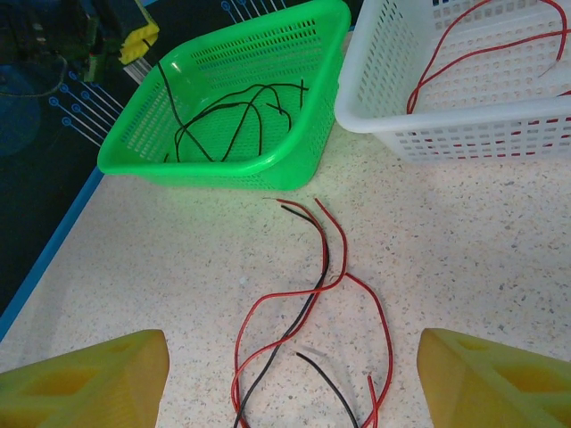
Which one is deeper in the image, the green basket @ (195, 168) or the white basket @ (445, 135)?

The green basket

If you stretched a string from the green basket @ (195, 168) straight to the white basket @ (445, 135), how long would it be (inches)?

9.8 in

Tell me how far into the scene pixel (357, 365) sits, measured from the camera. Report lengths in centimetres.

29.3 cm

